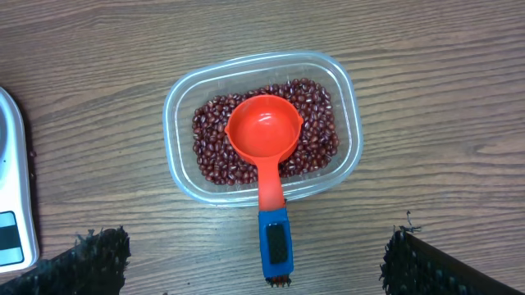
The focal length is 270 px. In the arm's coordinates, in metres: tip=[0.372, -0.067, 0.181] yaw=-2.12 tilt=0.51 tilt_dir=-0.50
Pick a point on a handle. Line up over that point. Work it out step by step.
Handle: at (275, 241)
Where the gripper would land: (265, 204)
Error right in the picture ≈ 0.007 m
Error up in the picture ≈ -0.025 m
Picture right, in the arm's axes = (cos(yaw), sin(yaw)) = (cos(-2.12), sin(-2.12)) = (-0.522, -0.853)
Picture up, in the arm's axes = (-sin(yaw), cos(yaw)) = (0.853, -0.522)
Move = error right × picture right + error up × picture up = 0.007 × (-0.522, -0.853) + (-0.025) × (0.853, -0.522) = (-0.025, 0.007) m
Goal = tip + move = (0.372, -0.067) + (-0.025, 0.007) = (0.347, -0.060) m
Distance to move = √((-0.025)² + 0.007²) = 0.026 m
Lined up already (within 0.02 m)? 0.026 ≥ 0.02, so no
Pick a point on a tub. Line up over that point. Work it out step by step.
Tub: at (349, 106)
Where the gripper would land: (265, 204)
Error right in the picture ≈ 0.067 m
Error up in the picture ≈ 0.078 m
Picture right, in the arm's axes = (cos(yaw), sin(yaw)) = (cos(-2.12), sin(-2.12)) = (-0.522, -0.853)
Picture up, in the arm's axes = (-sin(yaw), cos(yaw)) = (0.853, -0.522)
Move = error right × picture right + error up × picture up = 0.067 × (-0.522, -0.853) + 0.078 × (0.853, -0.522) = (0.032, -0.098) m
Goal = tip + move = (0.372, -0.067) + (0.032, -0.098) = (0.404, -0.165) m
Distance to move = √(0.032² + (-0.098)²) = 0.103 m
Lined up already (within 0.02 m)? 0.103 ≥ 0.02, so no
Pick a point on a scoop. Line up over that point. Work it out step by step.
Scoop: at (264, 134)
Where the gripper would land: (265, 204)
Error right in the picture ≈ -0.001 m
Error up in the picture ≈ 0.059 m
Picture right, in the arm's axes = (cos(yaw), sin(yaw)) = (cos(-2.12), sin(-2.12)) = (-0.522, -0.853)
Picture up, in the arm's axes = (-sin(yaw), cos(yaw)) = (0.853, -0.522)
Move = error right × picture right + error up × picture up = -0.001 × (-0.522, -0.853) + 0.059 × (0.853, -0.522) = (0.051, -0.030) m
Goal = tip + move = (0.372, -0.067) + (0.051, -0.030) = (0.423, -0.097) m
Distance to move = √(0.051² + (-0.030)²) = 0.059 m
Lined up already (within 0.02 m)? 0.059 ≥ 0.02, so no
